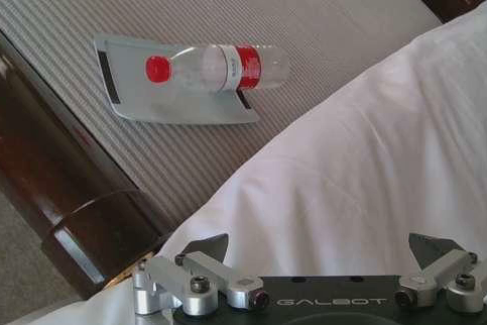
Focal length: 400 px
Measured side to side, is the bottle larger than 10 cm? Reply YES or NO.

NO

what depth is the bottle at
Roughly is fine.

53 cm

